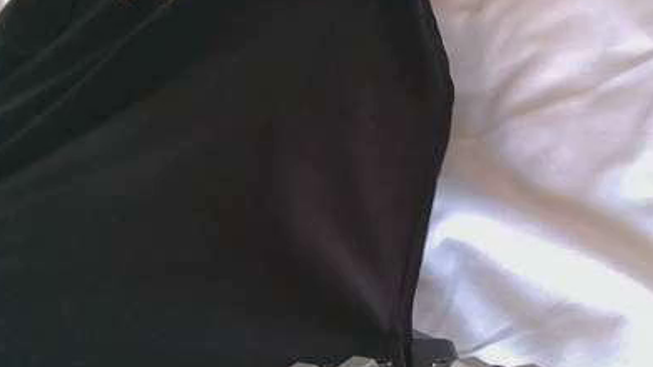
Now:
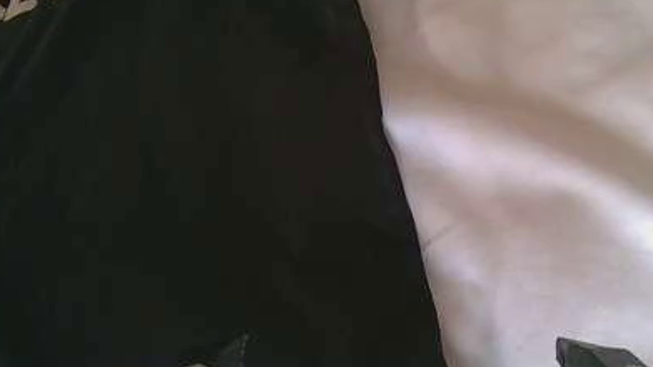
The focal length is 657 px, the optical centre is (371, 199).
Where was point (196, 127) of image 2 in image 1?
[285, 204]
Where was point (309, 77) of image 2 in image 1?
[391, 167]
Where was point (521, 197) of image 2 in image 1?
[579, 311]
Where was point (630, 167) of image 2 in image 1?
out of view
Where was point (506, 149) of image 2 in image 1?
[569, 261]
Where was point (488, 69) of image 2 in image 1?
[559, 178]
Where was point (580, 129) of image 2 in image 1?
[642, 250]
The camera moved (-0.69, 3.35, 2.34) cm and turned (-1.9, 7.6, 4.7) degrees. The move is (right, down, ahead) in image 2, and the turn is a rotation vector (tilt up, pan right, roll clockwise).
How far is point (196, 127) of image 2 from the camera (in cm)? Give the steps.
Same point in image 1: (285, 204)
Lens distortion: small
Without the rotation = (285, 204) rotated by (1.9, -7.6, -4.7) degrees = (194, 193)
Shift in y = 193 - 127 = 66 px
Pixels from centre = 193 - 199 = -6 px
Depth = (focal length · move down - pixels from centre · move ahead) / shift = (657 · 3.35 - (-6) · 2.34) / 66 = (2200.95 - (-14.04)) / 66 = 2214.99 / 66 = 33.6 cm
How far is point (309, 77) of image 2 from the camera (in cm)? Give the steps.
Same point in image 1: (391, 167)
Lens distortion: small
Without the rotation = (391, 167) rotated by (1.9, -7.6, -4.7) degrees = (300, 147)
Shift in y = 147 - 77 = 70 px
Pixels from centre = 147 - 199 = -52 px
Depth = (focal length · move down - pixels from centre · move ahead) / shift = (657 · 3.35 - (-52) · 2.34) / 70 = (2200.95 - (-121.68)) / 70 = 2322.63 / 70 = 33.2 cm
